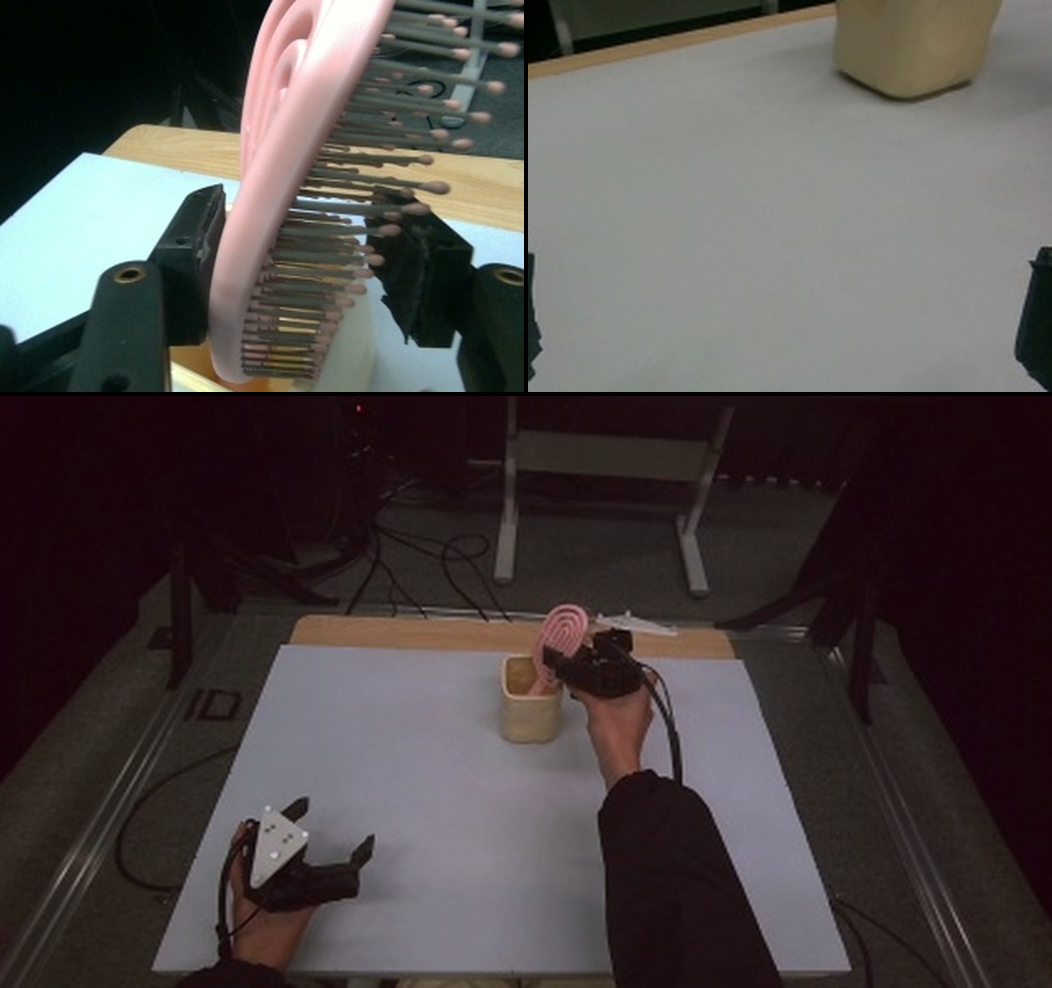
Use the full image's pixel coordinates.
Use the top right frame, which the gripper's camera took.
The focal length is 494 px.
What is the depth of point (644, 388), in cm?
16.9
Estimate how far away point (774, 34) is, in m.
0.439
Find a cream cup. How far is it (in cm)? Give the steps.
Pixel: (919, 30)
Edge pixels: (835, 36), (989, 36)
Apparent size = 989 - 835 = 154 px
Actual size ~ 9.8 cm
Depth = focal length * actual size / apparent size = 494 * 9.8 / 154 = 31.4 cm
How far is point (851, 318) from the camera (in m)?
0.188
